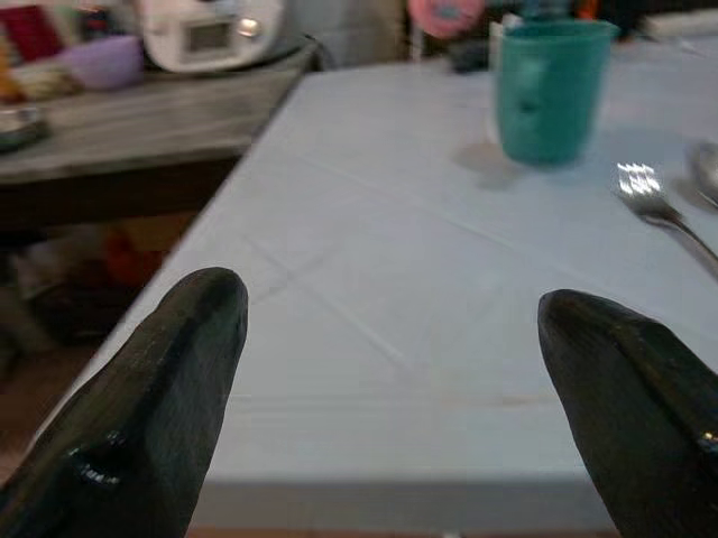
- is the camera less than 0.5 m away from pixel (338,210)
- yes
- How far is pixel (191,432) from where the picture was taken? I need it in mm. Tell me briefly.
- Pixel (191,432) sits 70 mm from the camera.
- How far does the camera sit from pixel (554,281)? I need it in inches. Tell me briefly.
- Measured from the camera, pixel (554,281) is 9.4 in away.
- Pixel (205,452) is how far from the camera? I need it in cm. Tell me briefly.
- The depth of pixel (205,452) is 7.8 cm.
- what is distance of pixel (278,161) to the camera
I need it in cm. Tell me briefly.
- Relative to the camera, pixel (278,161) sits at a depth of 44.4 cm.
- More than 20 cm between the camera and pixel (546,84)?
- yes
